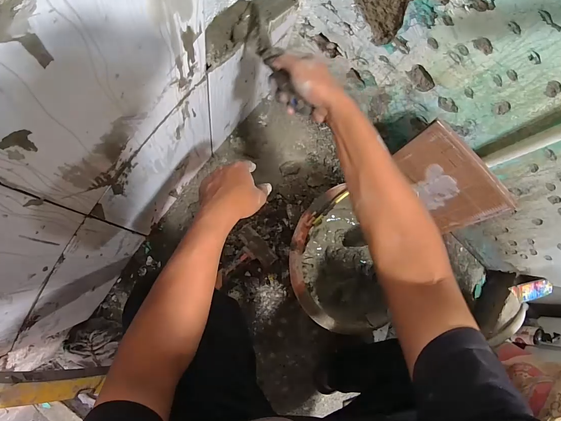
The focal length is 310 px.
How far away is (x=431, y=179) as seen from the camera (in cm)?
61.0

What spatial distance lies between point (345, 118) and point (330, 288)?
0.486 m

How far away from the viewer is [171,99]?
0.363m

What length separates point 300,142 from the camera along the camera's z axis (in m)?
0.807

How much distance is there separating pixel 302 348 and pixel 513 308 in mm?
648

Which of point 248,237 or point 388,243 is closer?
point 388,243

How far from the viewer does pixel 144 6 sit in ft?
0.632

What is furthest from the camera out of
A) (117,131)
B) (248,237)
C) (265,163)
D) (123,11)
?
(265,163)

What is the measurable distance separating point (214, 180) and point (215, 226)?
81mm

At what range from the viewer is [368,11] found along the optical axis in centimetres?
43.1

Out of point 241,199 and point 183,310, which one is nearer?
point 183,310

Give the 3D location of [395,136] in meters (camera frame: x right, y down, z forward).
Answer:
(0.269, -0.174, 0.676)

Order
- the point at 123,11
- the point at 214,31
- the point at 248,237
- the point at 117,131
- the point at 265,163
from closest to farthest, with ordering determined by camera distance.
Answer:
the point at 123,11 < the point at 117,131 < the point at 214,31 < the point at 248,237 < the point at 265,163

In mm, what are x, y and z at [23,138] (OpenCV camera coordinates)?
(-188, -56, 167)

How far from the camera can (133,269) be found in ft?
2.231

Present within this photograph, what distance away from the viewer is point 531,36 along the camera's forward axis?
26.3 cm

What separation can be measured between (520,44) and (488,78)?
0.306 feet

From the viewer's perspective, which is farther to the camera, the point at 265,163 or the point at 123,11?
the point at 265,163

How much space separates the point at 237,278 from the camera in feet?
2.324

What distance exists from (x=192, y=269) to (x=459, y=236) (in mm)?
814

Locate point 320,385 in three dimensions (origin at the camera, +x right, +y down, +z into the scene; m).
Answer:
(0.107, 0.444, 0.698)

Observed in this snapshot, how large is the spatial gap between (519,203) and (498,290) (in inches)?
15.16

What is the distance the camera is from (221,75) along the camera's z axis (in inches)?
17.96
